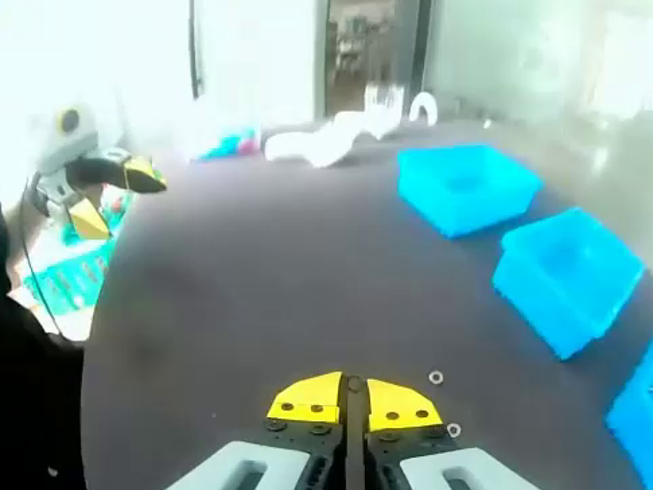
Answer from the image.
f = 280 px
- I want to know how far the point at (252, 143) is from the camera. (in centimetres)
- Somewhere near 44.7 centimetres.
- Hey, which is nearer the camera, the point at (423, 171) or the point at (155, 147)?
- The point at (423, 171) is nearer.
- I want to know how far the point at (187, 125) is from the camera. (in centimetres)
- It's roughly 143.5 centimetres from the lens.
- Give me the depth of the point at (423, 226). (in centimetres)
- The point at (423, 226) sits about 29.9 centimetres away.
